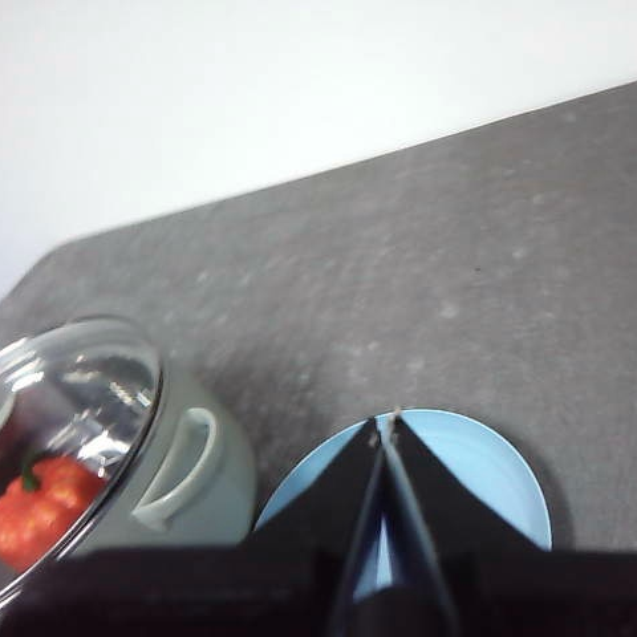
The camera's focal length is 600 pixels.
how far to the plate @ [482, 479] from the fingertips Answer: 27.8 centimeters in a straight line.
